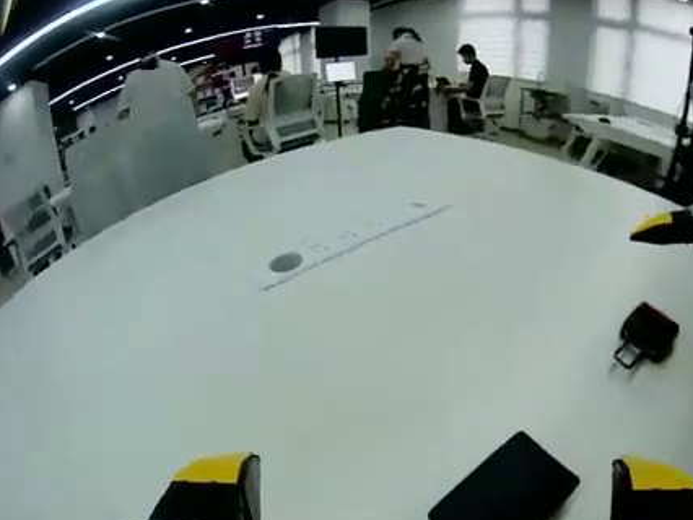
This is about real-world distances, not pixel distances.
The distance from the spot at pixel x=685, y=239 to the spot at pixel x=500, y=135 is 14.6 feet.
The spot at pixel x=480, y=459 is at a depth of 0.6 feet.
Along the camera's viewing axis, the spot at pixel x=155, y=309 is 1.2 feet out.
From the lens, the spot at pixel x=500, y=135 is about 13.0 feet away.
